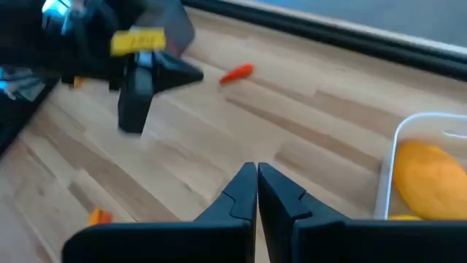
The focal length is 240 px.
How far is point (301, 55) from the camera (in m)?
0.35
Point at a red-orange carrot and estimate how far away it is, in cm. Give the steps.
Location: (244, 70)
Endpoints: (221, 79), (253, 68)
Size in pixels = √((253 − 221)² + (79 − 68)²) = 34 px
Real size ≈ 5.4 cm
Depth = focal length × real size / size in pixels = 240 × 5.4 / 34 = 38.1 cm
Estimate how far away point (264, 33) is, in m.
0.38
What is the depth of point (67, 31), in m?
0.20
